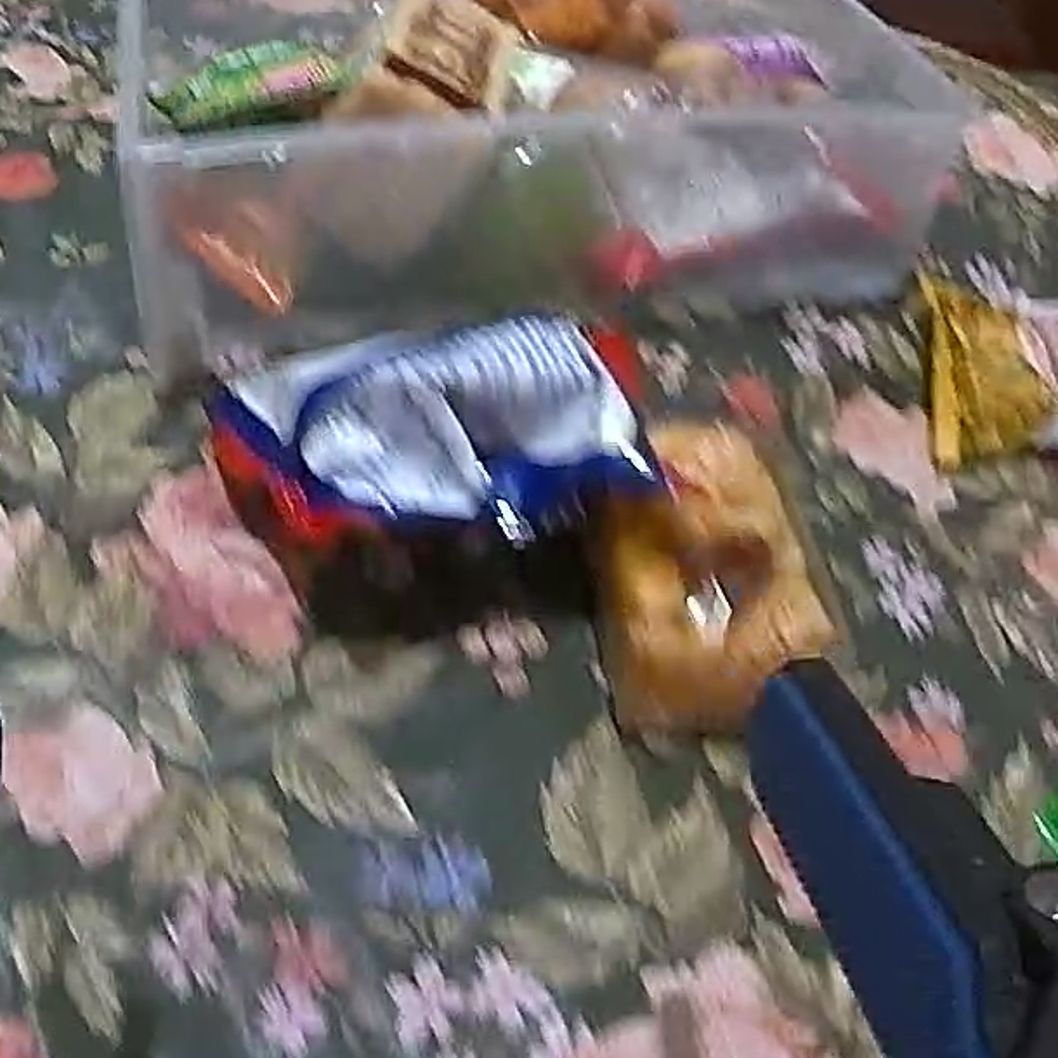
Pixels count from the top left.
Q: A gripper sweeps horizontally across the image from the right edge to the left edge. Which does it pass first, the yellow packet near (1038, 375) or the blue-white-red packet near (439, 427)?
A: the yellow packet
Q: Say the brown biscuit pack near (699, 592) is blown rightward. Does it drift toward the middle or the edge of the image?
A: the edge
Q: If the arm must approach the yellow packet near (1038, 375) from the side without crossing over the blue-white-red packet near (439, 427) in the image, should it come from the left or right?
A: right
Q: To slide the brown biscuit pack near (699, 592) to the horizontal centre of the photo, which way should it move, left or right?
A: left
